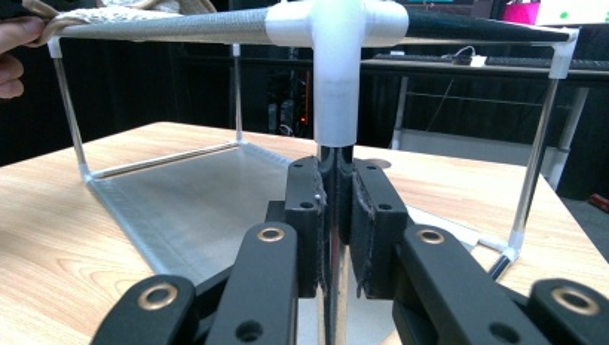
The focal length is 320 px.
Which is nearer in depth, the spot at pixel (x=282, y=119) or the white joint at (x=336, y=40)?
The white joint at (x=336, y=40)
Which one's further back, the spot at pixel (x=207, y=140) or the spot at pixel (x=480, y=133)?
The spot at pixel (x=480, y=133)
Work out which of the spot at pixel (x=464, y=109) and the spot at pixel (x=137, y=143) is closer to the camera.
The spot at pixel (x=137, y=143)
which is deeper the spot at pixel (x=268, y=150) or the spot at pixel (x=559, y=78)
The spot at pixel (x=268, y=150)
Tell me the distance between the spot at pixel (x=207, y=140) and the white joint at (x=336, y=40).
61.6 cm
